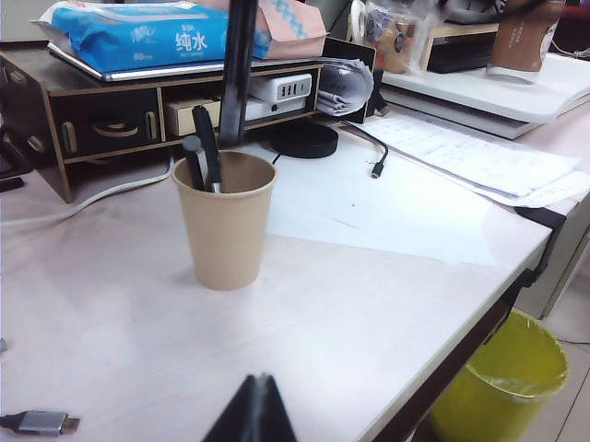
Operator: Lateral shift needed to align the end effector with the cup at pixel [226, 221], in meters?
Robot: Left: 0.046 meters
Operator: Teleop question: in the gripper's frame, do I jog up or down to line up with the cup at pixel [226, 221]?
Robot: Down
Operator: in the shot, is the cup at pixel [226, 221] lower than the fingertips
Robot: No
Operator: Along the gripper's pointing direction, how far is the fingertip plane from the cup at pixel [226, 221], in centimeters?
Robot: 19.2 centimeters
